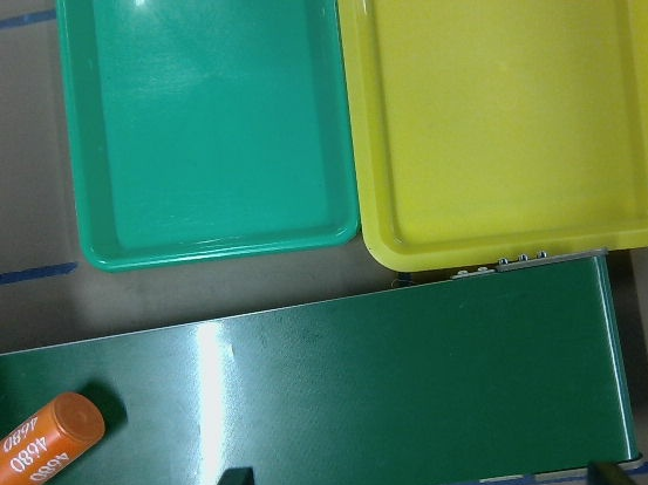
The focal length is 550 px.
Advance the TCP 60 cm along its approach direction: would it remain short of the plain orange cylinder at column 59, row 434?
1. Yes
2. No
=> 2.
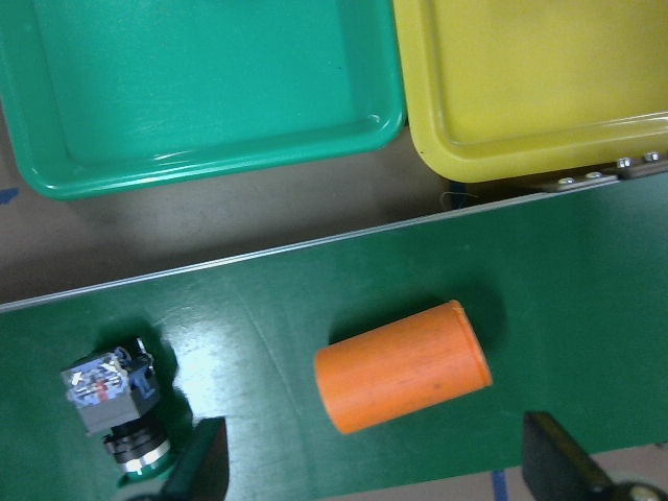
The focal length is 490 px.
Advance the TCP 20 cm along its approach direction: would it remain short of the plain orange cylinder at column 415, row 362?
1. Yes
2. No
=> 2.
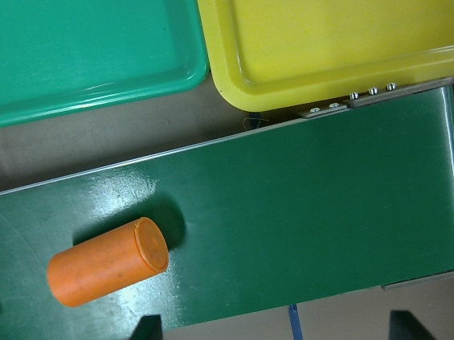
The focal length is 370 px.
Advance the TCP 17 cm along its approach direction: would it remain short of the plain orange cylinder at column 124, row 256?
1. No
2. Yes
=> 1.
